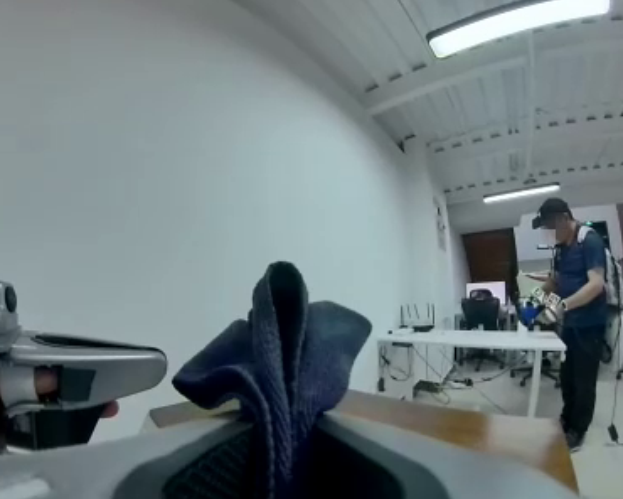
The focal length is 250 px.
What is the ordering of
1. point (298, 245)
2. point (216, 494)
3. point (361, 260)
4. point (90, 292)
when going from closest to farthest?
point (216, 494) → point (90, 292) → point (298, 245) → point (361, 260)

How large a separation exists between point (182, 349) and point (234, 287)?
0.255 m

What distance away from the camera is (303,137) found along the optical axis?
1.232 metres

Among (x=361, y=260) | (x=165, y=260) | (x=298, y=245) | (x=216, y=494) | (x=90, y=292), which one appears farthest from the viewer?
(x=361, y=260)

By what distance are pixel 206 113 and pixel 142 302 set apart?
669 millimetres

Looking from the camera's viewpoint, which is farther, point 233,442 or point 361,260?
point 361,260

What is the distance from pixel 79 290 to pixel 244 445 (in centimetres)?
63.3

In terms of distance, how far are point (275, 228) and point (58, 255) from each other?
704 millimetres

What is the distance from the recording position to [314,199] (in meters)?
1.200

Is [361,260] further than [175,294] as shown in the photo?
Yes

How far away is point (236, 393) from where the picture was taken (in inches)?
3.58

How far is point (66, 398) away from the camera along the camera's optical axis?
90mm

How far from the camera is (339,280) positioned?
1.250 metres

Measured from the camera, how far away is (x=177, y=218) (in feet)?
2.220

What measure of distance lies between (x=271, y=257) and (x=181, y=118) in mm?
569

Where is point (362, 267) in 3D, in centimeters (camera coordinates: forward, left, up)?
(146.3, -29.8, -9.9)

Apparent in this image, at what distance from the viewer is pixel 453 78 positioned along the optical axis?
2102 mm

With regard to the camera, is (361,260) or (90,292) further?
(361,260)

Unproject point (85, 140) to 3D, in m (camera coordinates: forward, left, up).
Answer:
(0.505, 0.577, 0.307)

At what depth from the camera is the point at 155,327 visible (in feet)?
1.863

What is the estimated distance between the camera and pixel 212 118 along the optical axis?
833mm

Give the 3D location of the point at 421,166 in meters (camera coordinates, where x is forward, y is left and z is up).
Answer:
(2.504, -1.121, 0.862)
